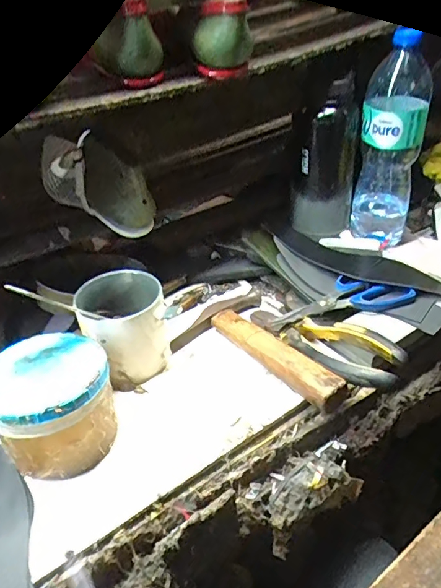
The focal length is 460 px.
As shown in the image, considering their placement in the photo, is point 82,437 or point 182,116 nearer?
point 82,437

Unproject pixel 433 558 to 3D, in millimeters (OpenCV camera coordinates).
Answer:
(214, 266, 460)

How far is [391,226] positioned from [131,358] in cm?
43.3

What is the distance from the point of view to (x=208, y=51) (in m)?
0.451

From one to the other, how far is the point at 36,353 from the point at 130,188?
0.211 metres

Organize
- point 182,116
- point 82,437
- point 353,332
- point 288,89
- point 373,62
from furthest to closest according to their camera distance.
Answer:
point 182,116 > point 288,89 > point 373,62 > point 353,332 > point 82,437

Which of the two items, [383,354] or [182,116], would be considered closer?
[383,354]

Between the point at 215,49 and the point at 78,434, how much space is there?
1.240ft

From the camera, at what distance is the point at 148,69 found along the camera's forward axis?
1.432 feet

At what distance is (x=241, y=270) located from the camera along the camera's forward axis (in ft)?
2.125

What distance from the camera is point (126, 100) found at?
1.408 ft

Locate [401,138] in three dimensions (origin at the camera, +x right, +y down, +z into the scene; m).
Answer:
(0.229, -0.196, 0.578)

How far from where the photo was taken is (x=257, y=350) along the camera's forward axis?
48.2 cm

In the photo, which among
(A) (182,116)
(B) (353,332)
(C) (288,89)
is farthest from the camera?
(A) (182,116)

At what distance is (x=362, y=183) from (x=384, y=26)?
7.76 inches

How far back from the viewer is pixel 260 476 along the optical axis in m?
0.430

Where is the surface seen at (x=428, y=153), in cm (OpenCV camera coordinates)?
(37.4, -25.2, 82.3)

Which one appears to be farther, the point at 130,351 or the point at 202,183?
the point at 202,183

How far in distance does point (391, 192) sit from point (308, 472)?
0.425 m

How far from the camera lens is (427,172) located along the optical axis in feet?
2.678

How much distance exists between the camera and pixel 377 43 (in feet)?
1.826

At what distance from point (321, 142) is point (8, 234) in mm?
452

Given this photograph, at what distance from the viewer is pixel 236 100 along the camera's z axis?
2.481 ft
